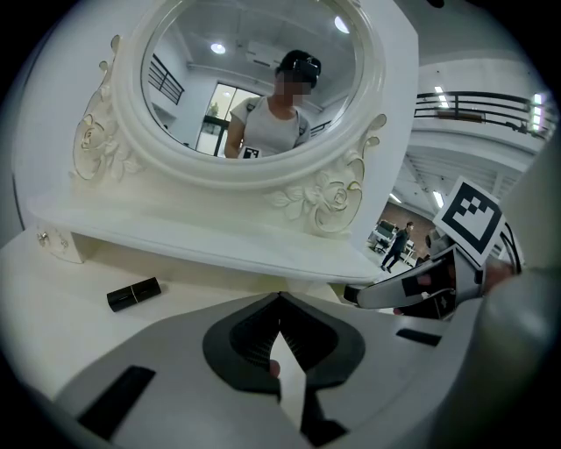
**In terms of distance from the camera, by what margin does point <354, 179> exceed point <197, 290>? Give it in millimeters.**
About 86 mm.

**In terms of distance from the camera, by what margin does point <285, 153> exceed point <300, 265>? Give it in millimeters.**
About 29 mm.

**Point <175, 295>: less than 300 mm from camera?**
Yes.

**Estimate the distance from the camera to point <339, 285>. Give it in millimeters.**
About 187 mm.

**Along the viewing direction, how far away is point <215, 178>? Give it in millimeters.**
About 186 mm.

